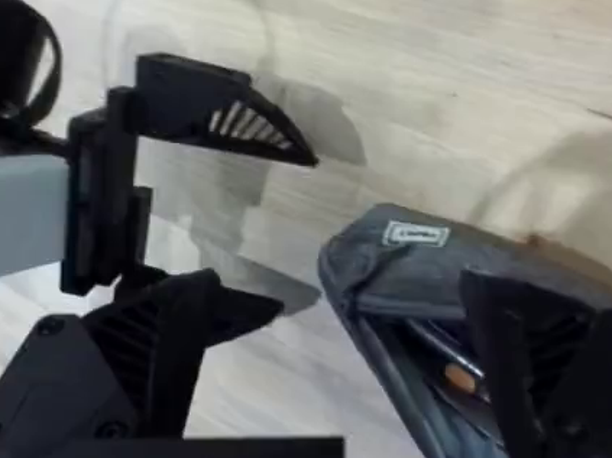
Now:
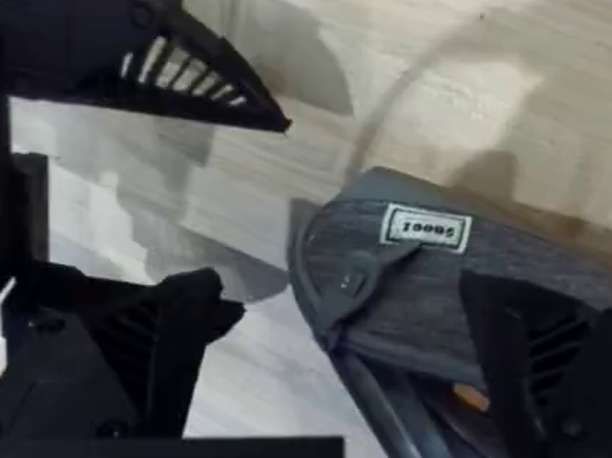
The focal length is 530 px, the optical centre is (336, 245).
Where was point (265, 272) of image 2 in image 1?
[301, 289]
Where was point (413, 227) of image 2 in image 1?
[406, 233]
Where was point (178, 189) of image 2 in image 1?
[237, 225]
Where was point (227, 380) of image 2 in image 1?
[267, 383]
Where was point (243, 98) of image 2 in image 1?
[289, 143]
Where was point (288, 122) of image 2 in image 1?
[318, 159]
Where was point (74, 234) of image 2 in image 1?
[155, 262]
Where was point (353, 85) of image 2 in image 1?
[366, 145]
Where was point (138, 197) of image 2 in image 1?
[205, 231]
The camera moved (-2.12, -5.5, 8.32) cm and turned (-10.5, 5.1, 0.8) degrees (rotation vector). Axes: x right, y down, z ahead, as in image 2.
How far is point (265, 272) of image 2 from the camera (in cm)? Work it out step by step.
In image 1: (301, 289)
Lens distortion: small
Corrected for the turn = (301, 289) rotated by (10.5, -5.1, -0.8) degrees = (253, 192)
Shift in y = 192 − 272 = -80 px
Pixels from centre = 192 − 245 = -53 px
Depth = (focal length × move down − pixels from centre × move ahead) / shift = (530 × (-5.5) − (-53) × 8.32) / (-80) = (-2915 − (-440.96)) / (-80) = -2474.04 / (-80) = 30.9 cm
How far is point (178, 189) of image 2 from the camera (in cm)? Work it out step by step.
In image 1: (237, 225)
Lens distortion: small
Corrected for the turn = (237, 225) rotated by (10.5, -5.1, -0.8) degrees = (183, 126)
Shift in y = 126 − 189 = -63 px
Pixels from centre = 126 − 245 = -119 px
Depth = (focal length × move down − pixels from centre × move ahead) / shift = (530 × (-5.5) − (-119) × 8.32) / (-63) = (-2915 − (-990.08)) / (-63) = -1924.92 / (-63) = 30.6 cm
